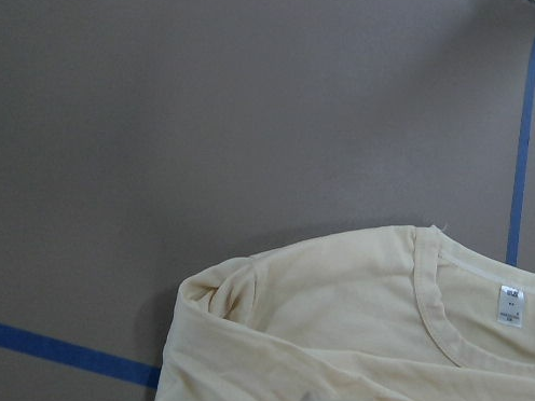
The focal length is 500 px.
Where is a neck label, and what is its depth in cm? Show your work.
Location: (511, 300)
Opposite edges: (510, 324), (512, 287)
Size in the image = sqrt((512 - 510)^2 + (324 - 287)^2) = 37 px
Real size: about 2.6 cm
Distance from the camera = focal length * real size / size in the image = 500 * 2.6 / 37 = 35.1 cm
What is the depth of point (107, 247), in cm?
27.2
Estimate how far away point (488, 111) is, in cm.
40.3
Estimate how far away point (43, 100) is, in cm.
28.0
